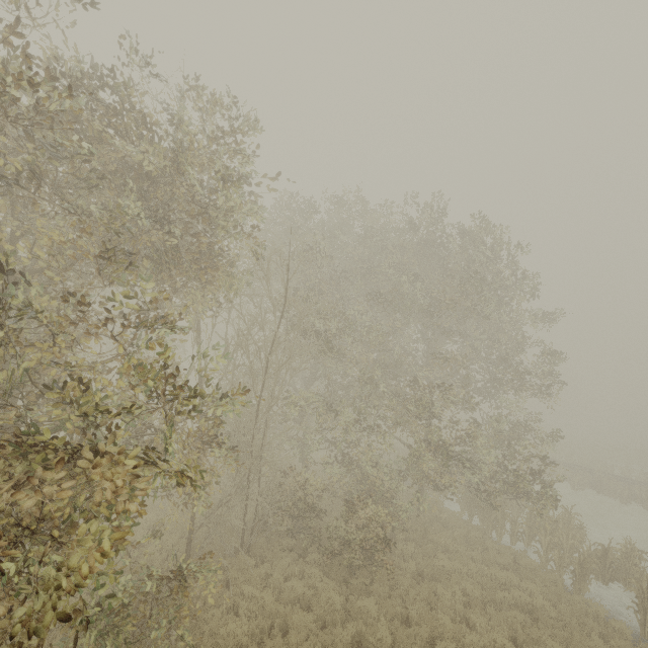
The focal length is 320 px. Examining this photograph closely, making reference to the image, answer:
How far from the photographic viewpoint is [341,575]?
10414 millimetres

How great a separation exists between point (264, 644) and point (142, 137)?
1087 centimetres

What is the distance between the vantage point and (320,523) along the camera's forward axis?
13.8m

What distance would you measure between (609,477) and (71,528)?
111 ft

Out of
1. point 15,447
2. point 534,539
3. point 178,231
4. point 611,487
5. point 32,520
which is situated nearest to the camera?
point 15,447

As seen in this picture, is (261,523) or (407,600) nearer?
(407,600)

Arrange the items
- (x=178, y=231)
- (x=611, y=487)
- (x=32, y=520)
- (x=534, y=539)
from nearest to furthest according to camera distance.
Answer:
1. (x=32, y=520)
2. (x=178, y=231)
3. (x=534, y=539)
4. (x=611, y=487)

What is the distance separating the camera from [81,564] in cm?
282

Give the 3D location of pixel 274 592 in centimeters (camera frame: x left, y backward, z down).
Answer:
(136, -900, 747)

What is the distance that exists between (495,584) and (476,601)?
1569 mm

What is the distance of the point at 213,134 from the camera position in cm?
638

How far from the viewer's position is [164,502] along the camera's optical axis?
14633mm

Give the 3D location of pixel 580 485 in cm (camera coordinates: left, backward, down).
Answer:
(-1976, -2494, 1243)

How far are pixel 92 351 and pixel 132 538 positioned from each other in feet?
33.9

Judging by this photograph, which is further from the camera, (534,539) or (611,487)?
(611,487)

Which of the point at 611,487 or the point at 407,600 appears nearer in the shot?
the point at 407,600

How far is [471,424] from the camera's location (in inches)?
576

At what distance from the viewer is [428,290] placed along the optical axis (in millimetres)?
14156

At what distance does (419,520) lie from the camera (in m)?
14.5

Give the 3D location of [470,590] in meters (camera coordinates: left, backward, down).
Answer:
(-4.62, -10.23, 8.42)
